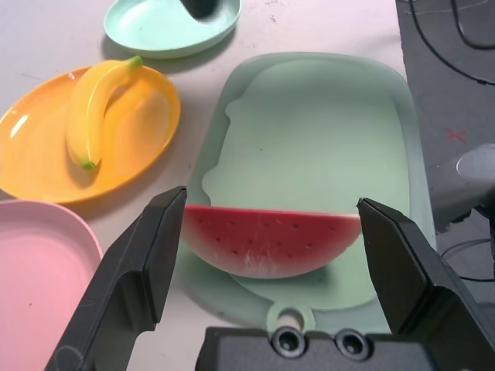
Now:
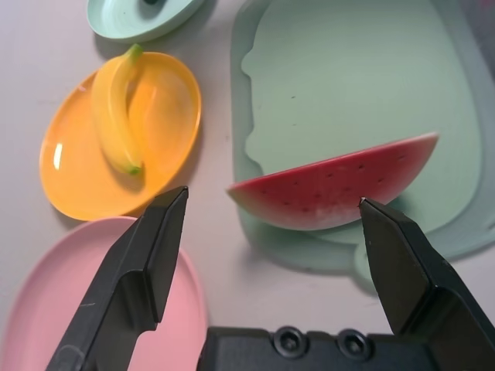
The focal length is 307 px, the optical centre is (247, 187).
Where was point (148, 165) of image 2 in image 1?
[105, 165]
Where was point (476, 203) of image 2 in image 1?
hidden
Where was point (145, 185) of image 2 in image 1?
[93, 183]
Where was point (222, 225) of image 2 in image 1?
hidden
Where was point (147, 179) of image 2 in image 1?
[98, 178]
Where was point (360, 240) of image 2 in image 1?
[278, 298]
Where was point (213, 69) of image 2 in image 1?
[201, 103]
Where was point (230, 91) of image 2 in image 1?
[208, 126]
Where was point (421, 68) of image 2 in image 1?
[374, 163]
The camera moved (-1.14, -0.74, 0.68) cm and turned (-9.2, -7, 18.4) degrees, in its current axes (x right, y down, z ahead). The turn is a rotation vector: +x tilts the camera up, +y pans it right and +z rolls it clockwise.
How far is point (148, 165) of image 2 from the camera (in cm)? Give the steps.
Same point in image 1: (105, 165)
Lens distortion: small
With the camera's turn undone = (105, 165) rotated by (9.2, 7, -18.4) degrees = (139, 157)
Parallax in x = 139 - 148 = -9 px, too small to triangulate
Depth by eye ≈ 29.1 cm
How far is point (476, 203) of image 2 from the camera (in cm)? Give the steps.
Same point in image 1: hidden, so can't triangulate
Depth by eye ≈ 18.4 cm
